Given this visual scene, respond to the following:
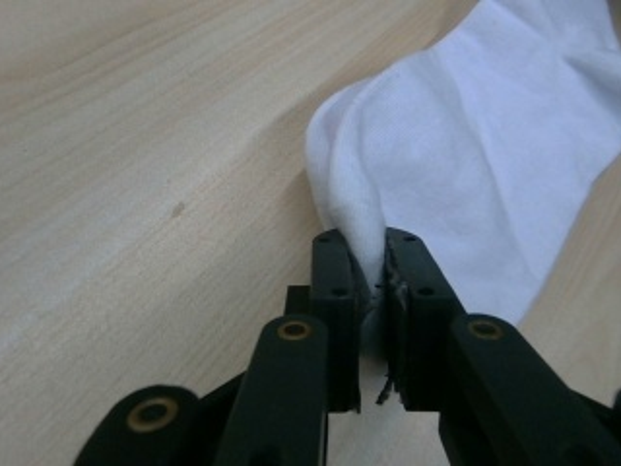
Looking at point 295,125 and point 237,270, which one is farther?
point 295,125

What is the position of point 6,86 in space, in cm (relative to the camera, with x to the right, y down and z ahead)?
(-7.7, -3.7, 10.9)

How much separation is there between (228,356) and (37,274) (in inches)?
1.84

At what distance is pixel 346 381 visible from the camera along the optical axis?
77 millimetres

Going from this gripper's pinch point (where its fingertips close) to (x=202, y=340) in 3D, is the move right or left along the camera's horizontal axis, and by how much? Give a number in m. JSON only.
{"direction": "left", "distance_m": 0.041}

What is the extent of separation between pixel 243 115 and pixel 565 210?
124 mm

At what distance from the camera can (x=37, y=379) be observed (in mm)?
91

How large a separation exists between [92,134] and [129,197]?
20 mm

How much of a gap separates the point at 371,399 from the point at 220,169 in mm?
73

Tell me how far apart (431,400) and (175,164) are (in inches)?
3.41

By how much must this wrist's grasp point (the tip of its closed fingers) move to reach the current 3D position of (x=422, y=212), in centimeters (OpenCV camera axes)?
(1.8, -1.4, 1.1)

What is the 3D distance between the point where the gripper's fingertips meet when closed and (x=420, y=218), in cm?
2.3

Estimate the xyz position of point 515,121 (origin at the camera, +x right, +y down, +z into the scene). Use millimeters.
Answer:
(81, -44, 162)

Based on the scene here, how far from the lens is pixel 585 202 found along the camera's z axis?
6.43 inches

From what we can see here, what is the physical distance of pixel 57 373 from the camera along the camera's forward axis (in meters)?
0.092

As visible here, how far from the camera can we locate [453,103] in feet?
0.484

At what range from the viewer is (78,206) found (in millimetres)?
105

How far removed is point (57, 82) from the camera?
114 millimetres

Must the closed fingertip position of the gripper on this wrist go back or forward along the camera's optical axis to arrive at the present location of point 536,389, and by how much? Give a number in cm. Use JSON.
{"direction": "back", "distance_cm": 5.9}

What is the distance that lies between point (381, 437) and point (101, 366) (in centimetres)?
7.0

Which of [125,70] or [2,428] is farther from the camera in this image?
[125,70]

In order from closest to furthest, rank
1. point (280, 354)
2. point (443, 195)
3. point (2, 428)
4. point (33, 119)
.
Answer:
point (280, 354) < point (2, 428) < point (33, 119) < point (443, 195)

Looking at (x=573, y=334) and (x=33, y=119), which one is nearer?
(x=33, y=119)

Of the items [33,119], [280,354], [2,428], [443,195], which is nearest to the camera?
[280,354]

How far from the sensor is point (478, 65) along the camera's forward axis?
0.165m

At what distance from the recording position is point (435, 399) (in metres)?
0.075

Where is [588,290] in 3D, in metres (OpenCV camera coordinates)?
(0.102, 0.021, 0.148)
